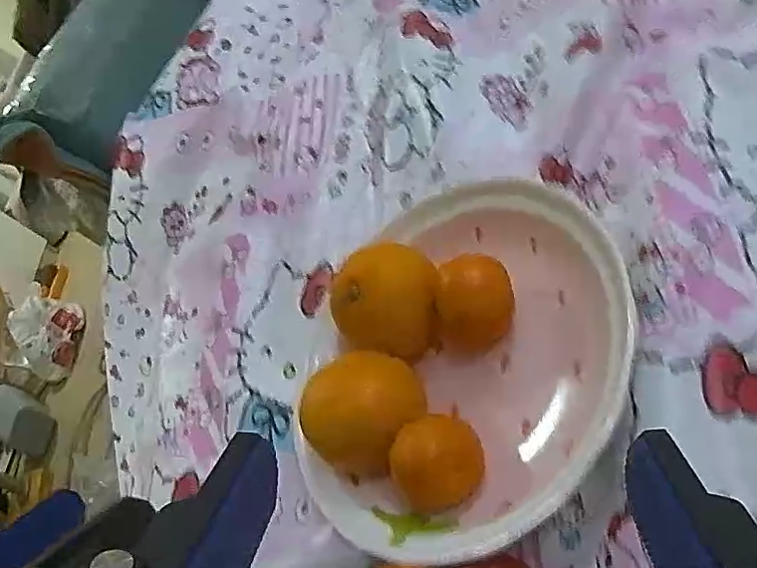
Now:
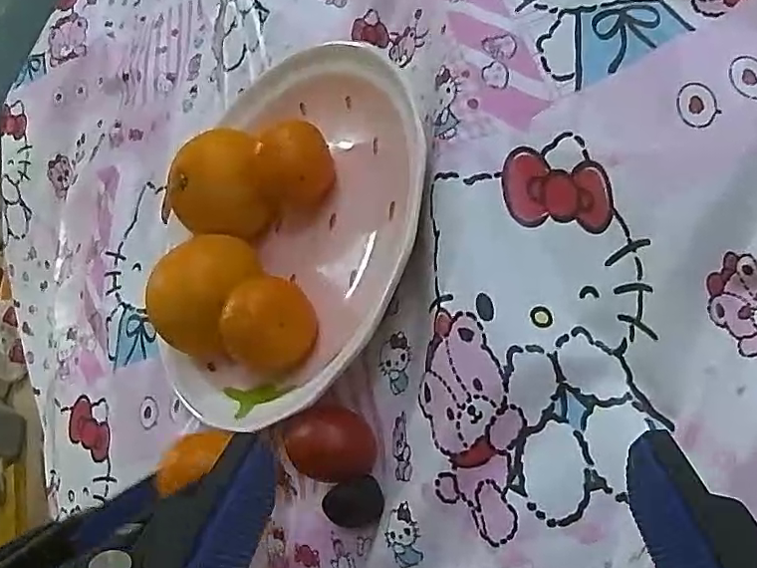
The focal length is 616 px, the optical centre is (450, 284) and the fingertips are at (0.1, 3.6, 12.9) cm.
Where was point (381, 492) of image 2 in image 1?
out of view
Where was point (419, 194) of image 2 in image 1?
[624, 372]
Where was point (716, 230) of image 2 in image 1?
out of view
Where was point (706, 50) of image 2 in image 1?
out of view
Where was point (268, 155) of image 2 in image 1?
[455, 291]
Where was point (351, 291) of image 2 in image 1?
[530, 445]
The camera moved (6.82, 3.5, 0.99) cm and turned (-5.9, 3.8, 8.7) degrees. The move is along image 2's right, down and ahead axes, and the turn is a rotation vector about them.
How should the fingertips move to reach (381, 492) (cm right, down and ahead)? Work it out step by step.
Match in image 1: out of view, so can't triangulate
Depth by eye ≈ 22.7 cm
Right of the camera ≈ -2.7 cm
Down from the camera ≈ 8.0 cm
Offset = (right, down, depth) − fingertips = (-2.7, 8.0, 22.7) − (0.1, 3.6, 12.9) = (-2.8, 4.4, 9.8) cm
Between the fingers? no
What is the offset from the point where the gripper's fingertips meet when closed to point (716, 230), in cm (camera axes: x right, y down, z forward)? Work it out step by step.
Match in image 1: out of view, so can't triangulate
Depth by eye ≈ 18.5 cm
Right of the camera ≈ 8.6 cm
Down from the camera ≈ -1.7 cm
Offset = (right, down, depth) − fingertips = (8.6, -1.7, 18.5) − (0.1, 3.6, 12.9) = (8.5, -5.3, 5.6) cm
Between the fingers? no
